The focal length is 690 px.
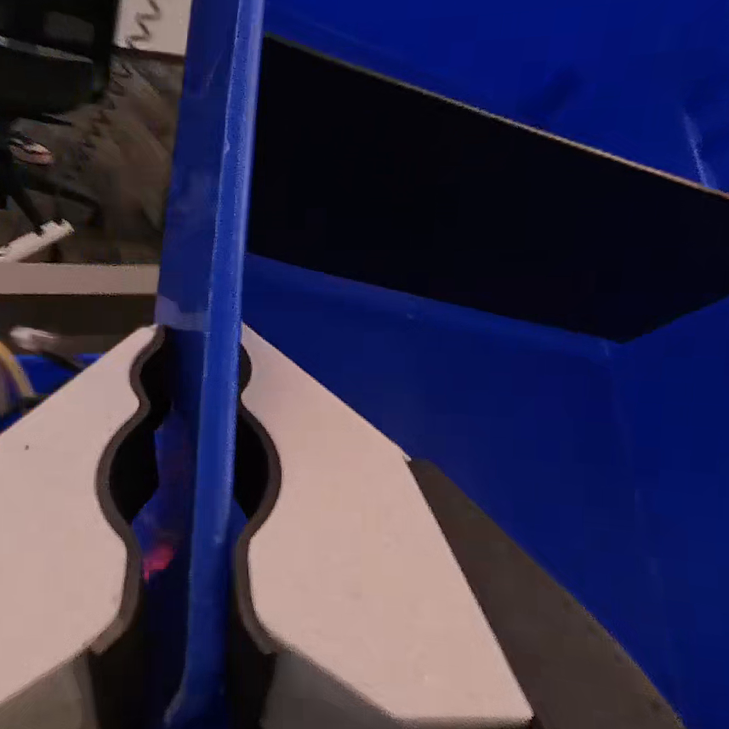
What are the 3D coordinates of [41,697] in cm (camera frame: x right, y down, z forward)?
(-3.1, 3.2, 5.8)

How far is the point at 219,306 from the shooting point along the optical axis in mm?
106

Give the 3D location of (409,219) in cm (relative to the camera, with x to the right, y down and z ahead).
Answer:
(1.0, -4.3, 21.8)

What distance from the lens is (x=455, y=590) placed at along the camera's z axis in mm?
80

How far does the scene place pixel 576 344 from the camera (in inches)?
11.30

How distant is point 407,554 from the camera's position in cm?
8.3

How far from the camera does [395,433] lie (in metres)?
0.23

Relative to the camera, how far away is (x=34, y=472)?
83 millimetres

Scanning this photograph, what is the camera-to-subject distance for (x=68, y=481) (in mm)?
83

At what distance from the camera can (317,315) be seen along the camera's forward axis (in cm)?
23.0

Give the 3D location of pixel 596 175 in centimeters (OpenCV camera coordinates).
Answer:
(5.8, -5.0, 21.2)

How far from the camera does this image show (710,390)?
0.27 m
